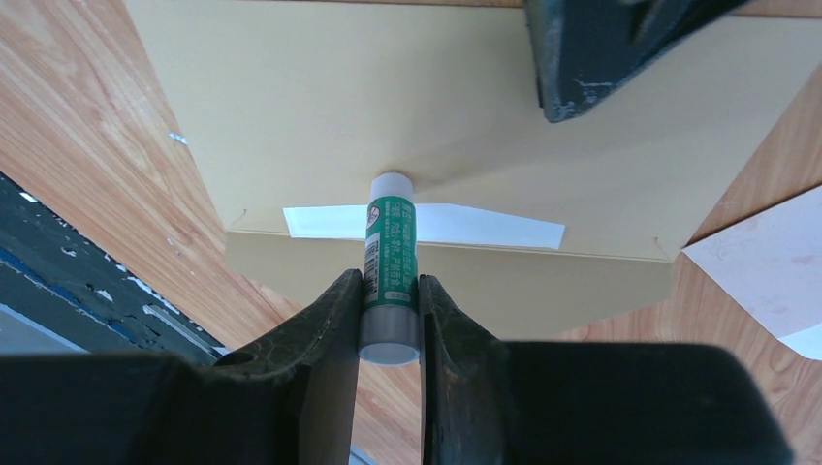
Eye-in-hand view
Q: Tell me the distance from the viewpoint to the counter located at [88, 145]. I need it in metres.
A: 0.18 metres
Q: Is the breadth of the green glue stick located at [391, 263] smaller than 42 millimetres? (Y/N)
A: Y
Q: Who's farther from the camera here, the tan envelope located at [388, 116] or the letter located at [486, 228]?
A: the letter
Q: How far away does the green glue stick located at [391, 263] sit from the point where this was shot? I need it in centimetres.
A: 14 centimetres
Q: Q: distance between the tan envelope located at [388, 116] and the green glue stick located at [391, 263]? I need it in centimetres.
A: 6 centimetres
